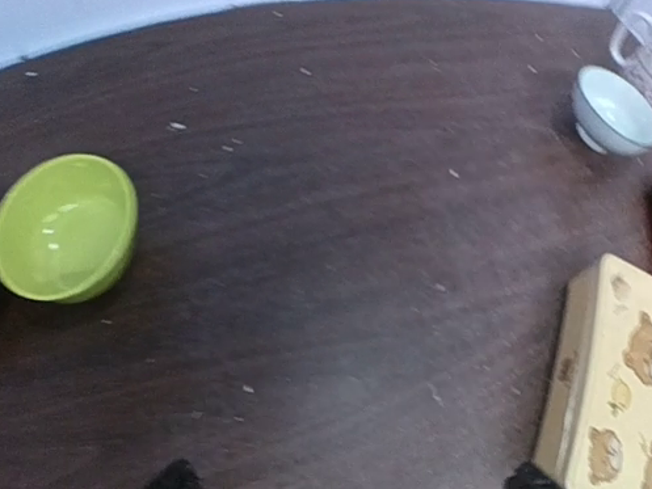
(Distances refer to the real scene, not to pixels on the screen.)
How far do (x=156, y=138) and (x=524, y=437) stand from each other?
390 millimetres

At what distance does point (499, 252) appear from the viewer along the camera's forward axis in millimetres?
351

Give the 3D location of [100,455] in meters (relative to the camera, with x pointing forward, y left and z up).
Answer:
(0.250, 0.155, -0.141)

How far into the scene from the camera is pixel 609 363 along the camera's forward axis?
0.260m

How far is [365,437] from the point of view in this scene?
10.85 inches

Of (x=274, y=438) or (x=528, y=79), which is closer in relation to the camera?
(x=274, y=438)

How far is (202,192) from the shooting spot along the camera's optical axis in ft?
1.146

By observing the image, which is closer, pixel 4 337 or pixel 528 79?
pixel 4 337

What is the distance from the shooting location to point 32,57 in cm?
41.6

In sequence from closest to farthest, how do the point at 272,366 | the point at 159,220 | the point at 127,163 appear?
the point at 272,366
the point at 159,220
the point at 127,163

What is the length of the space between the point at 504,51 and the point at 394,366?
0.415 metres

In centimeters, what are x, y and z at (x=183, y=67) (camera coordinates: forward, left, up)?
(41.5, 14.8, 18.2)

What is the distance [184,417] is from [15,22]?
477 mm

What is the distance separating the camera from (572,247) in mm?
363

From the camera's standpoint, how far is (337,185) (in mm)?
364

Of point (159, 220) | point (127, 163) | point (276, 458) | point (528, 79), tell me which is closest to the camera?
point (276, 458)

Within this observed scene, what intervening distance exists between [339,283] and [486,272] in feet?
0.397

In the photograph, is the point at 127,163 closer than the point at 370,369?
No

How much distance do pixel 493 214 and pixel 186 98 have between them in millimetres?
303

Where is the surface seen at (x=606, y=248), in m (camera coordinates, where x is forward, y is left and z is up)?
(0.366, -0.269, -0.002)

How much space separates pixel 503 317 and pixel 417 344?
7.6 centimetres

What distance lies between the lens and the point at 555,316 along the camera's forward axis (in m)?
0.330

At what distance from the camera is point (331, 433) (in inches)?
10.83
